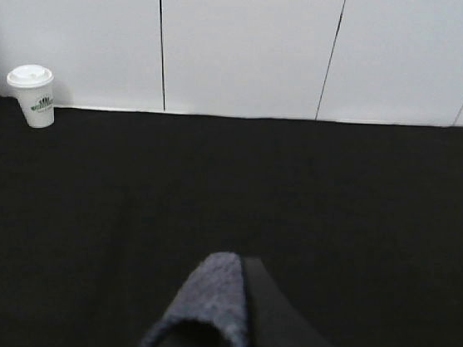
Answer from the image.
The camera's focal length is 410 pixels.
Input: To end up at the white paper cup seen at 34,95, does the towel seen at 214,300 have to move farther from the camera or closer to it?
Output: Farther.
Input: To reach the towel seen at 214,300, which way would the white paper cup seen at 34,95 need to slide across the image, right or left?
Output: Right.
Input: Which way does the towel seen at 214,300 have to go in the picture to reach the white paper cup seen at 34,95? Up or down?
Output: Up.
